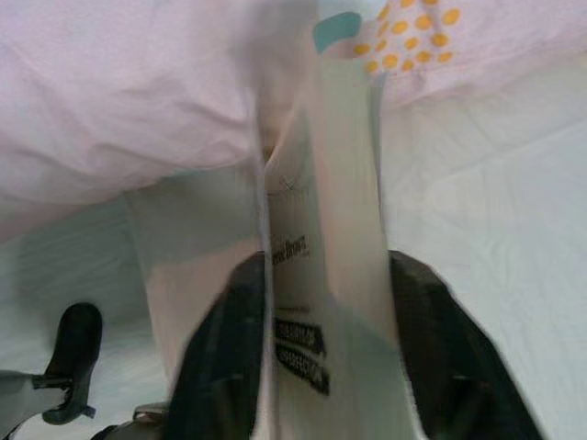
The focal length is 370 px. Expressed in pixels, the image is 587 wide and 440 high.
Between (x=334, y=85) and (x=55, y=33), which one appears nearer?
(x=334, y=85)

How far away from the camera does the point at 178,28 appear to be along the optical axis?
6.51 inches

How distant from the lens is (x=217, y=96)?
0.190m

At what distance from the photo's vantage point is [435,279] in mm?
90

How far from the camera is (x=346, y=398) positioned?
9.1 cm

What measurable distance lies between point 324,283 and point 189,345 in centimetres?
3.6

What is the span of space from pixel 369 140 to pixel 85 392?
68.5 centimetres

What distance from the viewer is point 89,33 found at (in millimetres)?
162

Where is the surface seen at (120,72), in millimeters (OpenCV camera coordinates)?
(-80, -68, 171)

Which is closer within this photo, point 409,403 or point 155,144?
point 409,403

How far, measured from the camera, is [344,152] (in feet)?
0.315

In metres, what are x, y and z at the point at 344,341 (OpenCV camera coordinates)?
(0.012, 0.029, 0.091)

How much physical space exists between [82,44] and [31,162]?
0.236 ft

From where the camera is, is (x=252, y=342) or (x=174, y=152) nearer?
(x=252, y=342)

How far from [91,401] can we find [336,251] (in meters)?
0.697

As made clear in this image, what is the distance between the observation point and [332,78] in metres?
0.098

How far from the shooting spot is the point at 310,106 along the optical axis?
0.102 meters

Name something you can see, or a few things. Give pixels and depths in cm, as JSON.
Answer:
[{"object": "book", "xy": [312, 230], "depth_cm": 10.4}, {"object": "pillow", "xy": [120, 100], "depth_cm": 17.9}]
